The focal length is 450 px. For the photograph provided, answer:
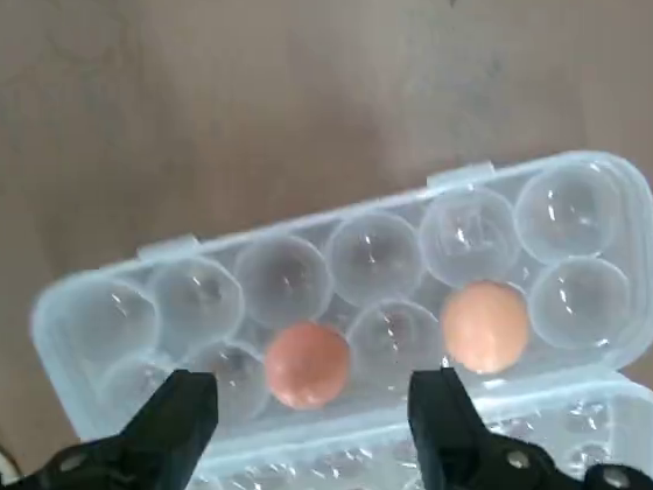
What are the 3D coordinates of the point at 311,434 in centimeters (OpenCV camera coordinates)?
(-0.8, 10.2, 24.4)

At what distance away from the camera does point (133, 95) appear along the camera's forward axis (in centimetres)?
23.9

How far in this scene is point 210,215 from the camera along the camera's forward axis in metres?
0.252

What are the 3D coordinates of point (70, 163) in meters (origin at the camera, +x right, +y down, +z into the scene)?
(-0.140, -0.045, 0.251)

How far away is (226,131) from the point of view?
24.0 centimetres

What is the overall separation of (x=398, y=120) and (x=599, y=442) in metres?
0.221

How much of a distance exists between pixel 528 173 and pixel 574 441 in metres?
0.166

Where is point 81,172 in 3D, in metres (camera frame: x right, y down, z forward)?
(-0.135, -0.040, 0.251)

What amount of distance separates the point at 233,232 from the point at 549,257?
0.167 metres

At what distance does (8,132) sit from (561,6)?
0.295m

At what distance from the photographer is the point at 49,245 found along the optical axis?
26.3 cm

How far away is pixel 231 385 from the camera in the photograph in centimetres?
25.8

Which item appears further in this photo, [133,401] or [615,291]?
[133,401]

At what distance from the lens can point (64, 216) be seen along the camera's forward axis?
0.847ft

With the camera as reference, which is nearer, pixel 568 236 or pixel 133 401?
pixel 568 236

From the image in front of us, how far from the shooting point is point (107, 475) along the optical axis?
88mm

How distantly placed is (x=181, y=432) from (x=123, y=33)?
0.211m

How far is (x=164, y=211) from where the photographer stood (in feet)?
0.831

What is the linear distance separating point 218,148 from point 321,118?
0.057 m

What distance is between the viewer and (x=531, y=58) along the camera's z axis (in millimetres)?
219

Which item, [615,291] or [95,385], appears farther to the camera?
[95,385]
